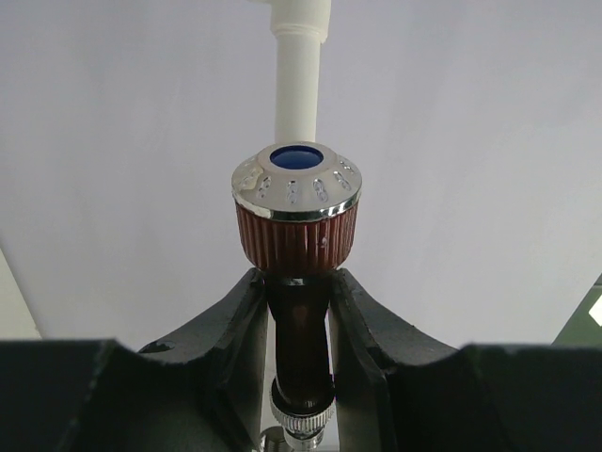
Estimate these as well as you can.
So is the spot at <490, 282> further from the camera than 1.1 m, would you say? Answer: nope
Guess how far the spot at <186, 162> is from the lens. Answer in a sentence. Answer: The camera's distance to the spot at <186, 162> comes out to 0.451 m.
What's the camera's distance to the spot at <274, 172>? Answer in a sentence. Answer: From the viewpoint of this photo, the spot at <274, 172> is 0.108 m away.
I need to know if the spot at <302, 239> is closer than 0.05 m to the camera. Answer: nope
Which object lies further away from the lens, the spot at <377, 15> or the spot at <170, 350>? Answer in a sentence. Answer: Of the spot at <377, 15> and the spot at <170, 350>, the more distant from the viewpoint is the spot at <377, 15>.
Give me the depth of the spot at <350, 346>. Answer in a sentence. Answer: Relative to the camera, the spot at <350, 346> sits at a depth of 0.079 m.
How far is the spot at <302, 239> located from the spot at <377, 15>? Answer in a sentence. Answer: The spot at <377, 15> lies at a distance from the spot at <302, 239> of about 0.357 m.
